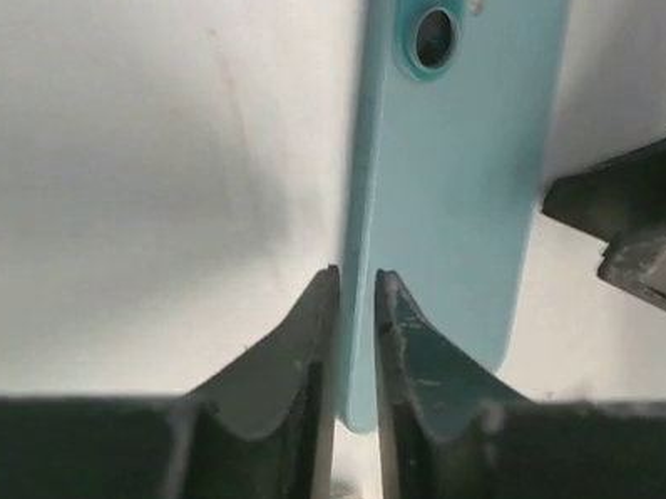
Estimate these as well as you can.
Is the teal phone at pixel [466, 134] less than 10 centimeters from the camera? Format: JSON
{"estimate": false}
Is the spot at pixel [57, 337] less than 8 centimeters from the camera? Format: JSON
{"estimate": false}
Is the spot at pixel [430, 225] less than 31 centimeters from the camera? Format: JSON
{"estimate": true}
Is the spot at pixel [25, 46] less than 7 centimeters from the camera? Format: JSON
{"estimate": false}
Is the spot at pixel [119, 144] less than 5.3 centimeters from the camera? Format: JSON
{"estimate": false}
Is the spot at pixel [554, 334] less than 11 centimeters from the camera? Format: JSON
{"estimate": false}
